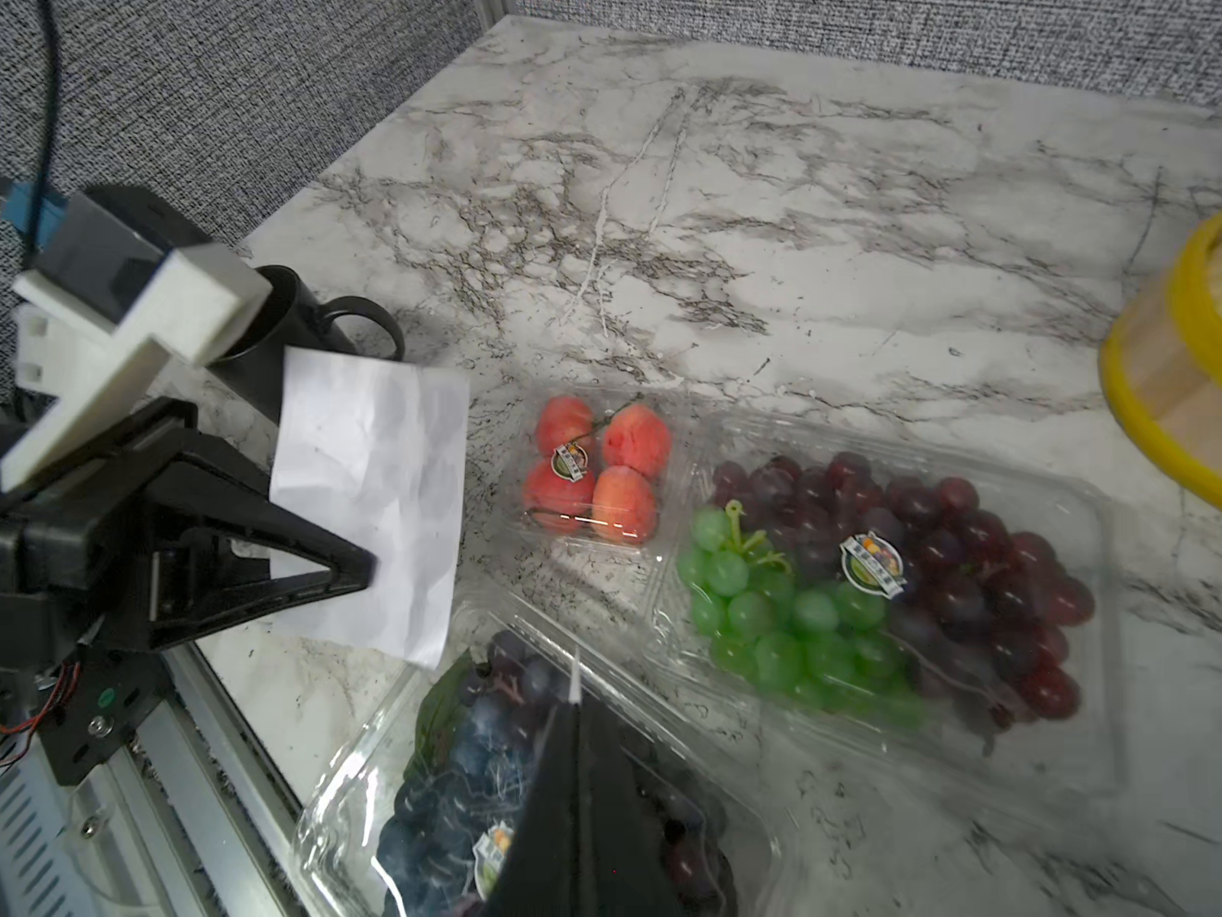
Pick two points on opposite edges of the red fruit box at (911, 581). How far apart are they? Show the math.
True size: about 16.7 cm
Edges: (867, 753), (946, 450)
Size in pixels = sqrt((946 - 867)^2 + (753 - 450)^2) = 313 px
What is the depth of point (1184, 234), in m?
0.340
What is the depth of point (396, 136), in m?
0.645
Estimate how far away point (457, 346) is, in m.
0.438
